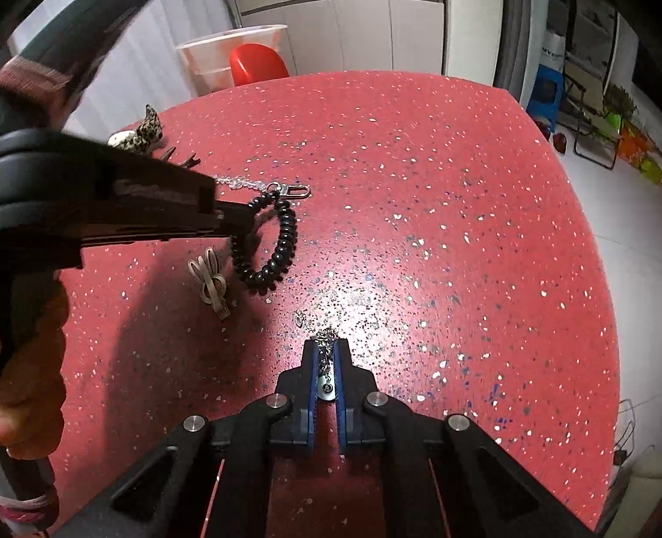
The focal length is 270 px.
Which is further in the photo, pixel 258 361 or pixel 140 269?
pixel 140 269

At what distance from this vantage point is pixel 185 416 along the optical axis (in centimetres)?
11.7

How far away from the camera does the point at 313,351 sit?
0.104 m

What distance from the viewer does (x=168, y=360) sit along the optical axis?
134mm

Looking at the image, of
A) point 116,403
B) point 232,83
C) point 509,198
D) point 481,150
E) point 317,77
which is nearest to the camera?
point 116,403

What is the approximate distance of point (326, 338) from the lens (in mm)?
131

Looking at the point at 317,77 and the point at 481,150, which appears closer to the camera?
the point at 481,150

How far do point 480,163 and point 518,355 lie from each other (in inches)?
5.97

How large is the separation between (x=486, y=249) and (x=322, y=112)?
204 millimetres

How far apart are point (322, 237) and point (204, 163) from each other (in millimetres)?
157

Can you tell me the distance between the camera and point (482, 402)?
104mm

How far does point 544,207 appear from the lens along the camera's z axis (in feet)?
0.509

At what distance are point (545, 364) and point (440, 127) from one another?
212 mm

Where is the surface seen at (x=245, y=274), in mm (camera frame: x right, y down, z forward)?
(-50, 3, 150)

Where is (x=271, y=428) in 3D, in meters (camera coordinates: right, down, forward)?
(-0.017, 0.045, 0.065)

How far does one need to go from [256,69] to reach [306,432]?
0.832 meters

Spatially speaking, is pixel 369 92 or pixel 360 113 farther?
pixel 369 92

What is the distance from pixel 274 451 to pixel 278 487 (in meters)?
0.068

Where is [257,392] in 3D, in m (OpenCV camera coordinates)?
(-0.037, 0.062, 0.121)

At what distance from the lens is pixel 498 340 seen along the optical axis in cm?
11.8

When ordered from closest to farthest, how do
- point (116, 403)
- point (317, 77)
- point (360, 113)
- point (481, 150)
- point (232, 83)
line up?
point (116, 403) < point (481, 150) < point (360, 113) < point (317, 77) < point (232, 83)

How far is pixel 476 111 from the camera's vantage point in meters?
0.225

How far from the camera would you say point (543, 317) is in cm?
11.9
